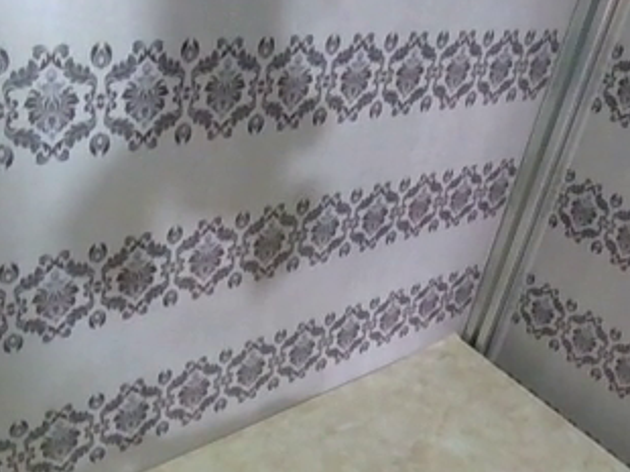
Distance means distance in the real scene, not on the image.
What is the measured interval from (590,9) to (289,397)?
0.473 m

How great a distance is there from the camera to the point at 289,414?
0.785m

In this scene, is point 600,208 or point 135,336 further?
point 600,208

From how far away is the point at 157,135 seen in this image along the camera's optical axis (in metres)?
0.545

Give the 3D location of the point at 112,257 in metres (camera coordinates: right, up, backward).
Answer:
(-0.137, -0.016, -0.569)

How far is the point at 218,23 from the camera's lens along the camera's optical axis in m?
0.533

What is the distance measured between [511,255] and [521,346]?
11.9 cm

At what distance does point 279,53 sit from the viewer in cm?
57.6

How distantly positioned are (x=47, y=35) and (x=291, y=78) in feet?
0.592

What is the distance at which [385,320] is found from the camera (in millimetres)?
834

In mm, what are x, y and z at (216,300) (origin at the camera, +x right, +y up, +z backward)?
(-78, -53, -656)

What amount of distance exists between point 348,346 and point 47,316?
0.339 m

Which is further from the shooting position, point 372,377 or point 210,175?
point 372,377

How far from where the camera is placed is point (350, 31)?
609 millimetres

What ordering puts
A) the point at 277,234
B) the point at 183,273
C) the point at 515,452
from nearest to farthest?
the point at 183,273
the point at 277,234
the point at 515,452

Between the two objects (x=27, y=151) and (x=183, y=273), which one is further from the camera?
(x=183, y=273)

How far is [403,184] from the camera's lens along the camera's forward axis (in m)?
0.740

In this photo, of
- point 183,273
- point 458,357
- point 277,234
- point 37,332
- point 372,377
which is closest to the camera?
point 37,332

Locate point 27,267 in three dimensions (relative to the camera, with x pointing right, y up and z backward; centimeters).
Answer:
(-18.1, -2.2, -52.9)

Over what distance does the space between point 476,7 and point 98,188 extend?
34.9 centimetres

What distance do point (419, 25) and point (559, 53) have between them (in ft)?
0.691

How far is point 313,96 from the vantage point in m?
0.617

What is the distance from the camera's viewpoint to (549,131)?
824mm
